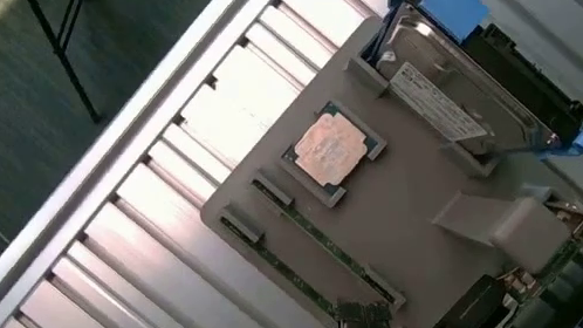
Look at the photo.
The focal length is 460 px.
**If the camera faces along -z, as in OpenGL, which would have the smaller z coordinate, the hard drive or the processor chip @ (330,149)?**
the processor chip

**If the processor chip @ (330,149) had been mistakenly moved to exactly where the hard drive is, which way would it need to go back in the image, left or right?**
left

**The hard drive sits toward which compass direction, east or west, if this photo was taken with the camera level and looking south?**
west

